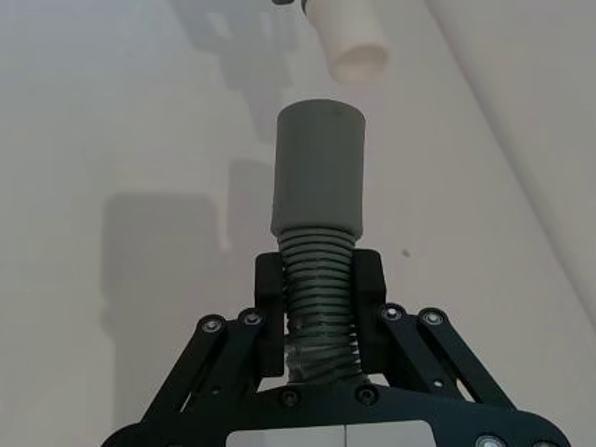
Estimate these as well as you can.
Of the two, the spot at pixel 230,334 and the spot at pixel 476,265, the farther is the spot at pixel 476,265.
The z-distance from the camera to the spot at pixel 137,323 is 10.3 inches.
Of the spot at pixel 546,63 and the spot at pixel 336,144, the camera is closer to the spot at pixel 336,144.
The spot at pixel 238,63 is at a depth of 14.2 inches.
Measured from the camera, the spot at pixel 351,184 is 6.6 inches away.
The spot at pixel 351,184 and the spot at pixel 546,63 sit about 16.1 inches from each other.
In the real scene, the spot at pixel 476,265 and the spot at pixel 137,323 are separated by 10.1 inches, point to point.
